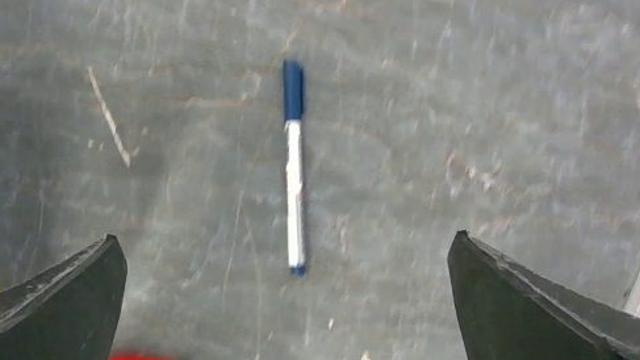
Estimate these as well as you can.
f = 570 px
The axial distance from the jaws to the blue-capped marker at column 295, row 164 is 17 cm.
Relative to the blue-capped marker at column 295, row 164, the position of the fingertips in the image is lower.
